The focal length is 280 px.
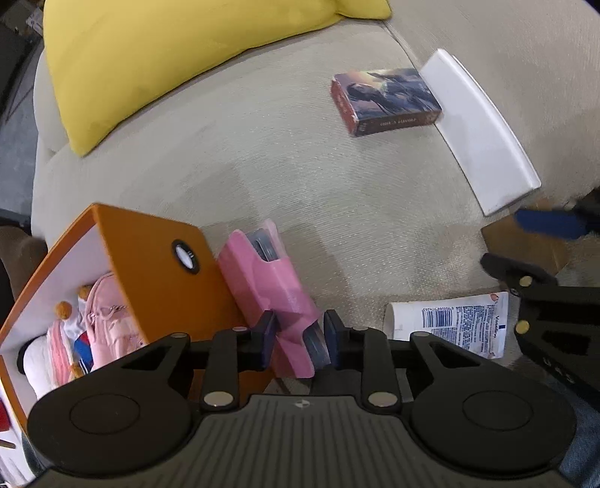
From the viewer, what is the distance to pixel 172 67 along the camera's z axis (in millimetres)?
203

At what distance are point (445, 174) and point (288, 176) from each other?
128mm

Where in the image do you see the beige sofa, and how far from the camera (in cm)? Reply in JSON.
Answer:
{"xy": [300, 188], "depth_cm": 20.5}

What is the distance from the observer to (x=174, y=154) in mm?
222

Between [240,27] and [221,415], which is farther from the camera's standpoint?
[240,27]

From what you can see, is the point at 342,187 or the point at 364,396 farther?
the point at 342,187

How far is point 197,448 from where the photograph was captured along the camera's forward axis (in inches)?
1.72

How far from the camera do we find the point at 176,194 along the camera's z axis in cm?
21.6

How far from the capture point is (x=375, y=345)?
9.0cm

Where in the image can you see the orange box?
(158, 278)

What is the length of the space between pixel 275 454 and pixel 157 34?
301 mm

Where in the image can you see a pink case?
[268, 289]

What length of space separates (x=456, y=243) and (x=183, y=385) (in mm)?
207

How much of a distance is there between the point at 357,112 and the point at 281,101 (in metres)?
0.072

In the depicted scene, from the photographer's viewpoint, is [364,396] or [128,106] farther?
[128,106]

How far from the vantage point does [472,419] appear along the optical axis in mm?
48

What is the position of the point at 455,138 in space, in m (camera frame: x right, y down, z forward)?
(0.130, -0.099, 0.198)

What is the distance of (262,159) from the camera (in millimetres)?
211

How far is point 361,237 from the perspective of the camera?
19.8cm

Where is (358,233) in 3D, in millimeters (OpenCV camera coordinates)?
(40, -15, 198)
